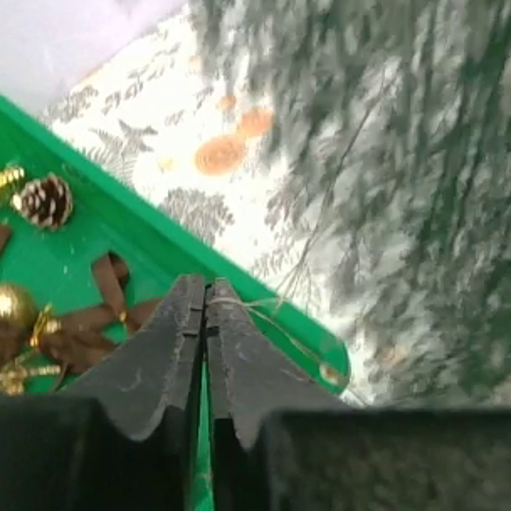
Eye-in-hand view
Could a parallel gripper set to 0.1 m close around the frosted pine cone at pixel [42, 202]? Yes.
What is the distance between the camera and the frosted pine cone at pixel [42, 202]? Approximately 0.471 m.
